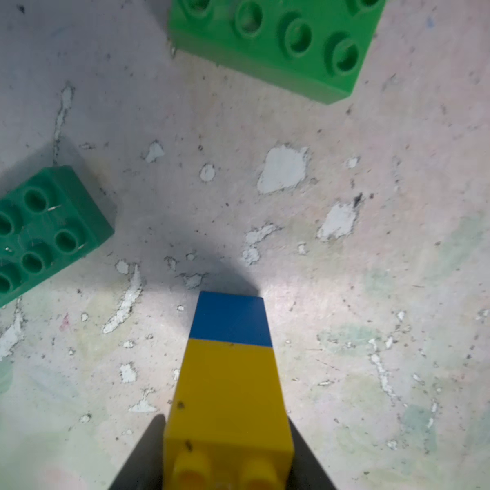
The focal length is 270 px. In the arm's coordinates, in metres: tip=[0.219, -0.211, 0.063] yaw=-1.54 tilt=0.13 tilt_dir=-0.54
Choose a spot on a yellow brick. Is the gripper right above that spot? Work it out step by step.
Yellow brick: pixel (227, 436)
Spot straight below the gripper: (213, 328)
Error right in the image ≈ 0.000 m
Error up in the image ≈ 0.022 m (as if seen from straight overhead; perspective puts the point's pixel below the landing spot)
Image right, in the arm's axes = (cos(yaw), sin(yaw)) = (cos(-1.54), sin(-1.54)) = (0.031, -1.000)
Image up, in the arm's axes = (-sin(yaw), cos(yaw)) = (1.000, 0.031)
Move = error right × image right + error up × image up = 0.000 × (0.031, -1.000) + 0.022 × (1.000, 0.031) = (0.022, 0.001) m
New position = tip + move = (0.219, -0.211) + (0.022, 0.001) = (0.241, -0.210) m
Distance to move = √(0.022² + 0.001²) = 0.022 m
Lined up (within 0.02 m)? 0.022 ≥ 0.02, so no
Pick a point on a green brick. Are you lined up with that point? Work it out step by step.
Green brick: pixel (298, 43)
Spot straight below the gripper: (213, 328)
Error right in the image ≈ 0.026 m
Error up in the image ≈ 0.110 m
Image right, in the arm's axes = (cos(yaw), sin(yaw)) = (cos(-1.54), sin(-1.54)) = (0.031, -1.000)
Image up, in the arm's axes = (-sin(yaw), cos(yaw)) = (1.000, 0.031)
Move = error right × image right + error up × image up = 0.026 × (0.031, -1.000) + 0.110 × (1.000, 0.031) = (0.111, -0.023) m
New position = tip + move = (0.219, -0.211) + (0.111, -0.023) = (0.330, -0.234) m
Distance to move = √(0.111² + (-0.023)²) = 0.113 m
Lined up (within 0.02 m)? 0.113 ≥ 0.02, so no
